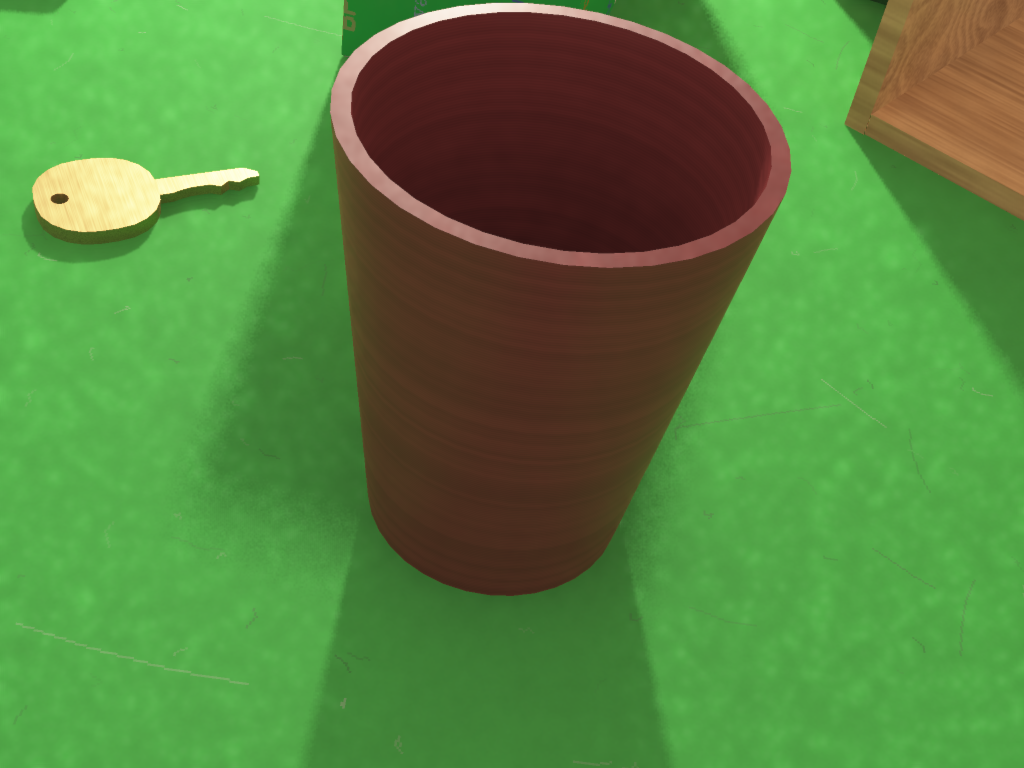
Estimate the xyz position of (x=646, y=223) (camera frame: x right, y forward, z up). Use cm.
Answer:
(2.4, 24.0, 2.9)

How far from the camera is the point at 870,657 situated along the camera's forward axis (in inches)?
9.68

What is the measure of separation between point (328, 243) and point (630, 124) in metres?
0.101

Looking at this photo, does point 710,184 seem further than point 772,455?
No

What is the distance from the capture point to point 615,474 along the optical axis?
0.733ft

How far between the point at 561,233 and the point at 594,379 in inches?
2.35

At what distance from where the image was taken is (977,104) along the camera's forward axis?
1.263ft

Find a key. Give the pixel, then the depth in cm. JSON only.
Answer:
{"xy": [117, 197], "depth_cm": 30.7}

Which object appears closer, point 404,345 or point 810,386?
point 404,345

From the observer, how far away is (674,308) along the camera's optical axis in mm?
190

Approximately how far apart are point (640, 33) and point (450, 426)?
74mm

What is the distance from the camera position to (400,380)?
0.209 metres

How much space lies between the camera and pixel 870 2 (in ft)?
1.433

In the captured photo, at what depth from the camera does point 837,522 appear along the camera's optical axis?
26.9 cm

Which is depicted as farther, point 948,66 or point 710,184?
point 948,66

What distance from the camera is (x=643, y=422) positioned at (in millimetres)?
214

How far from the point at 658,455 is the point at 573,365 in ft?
0.284

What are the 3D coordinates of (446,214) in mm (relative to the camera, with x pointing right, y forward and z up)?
(-12, 243, 31)
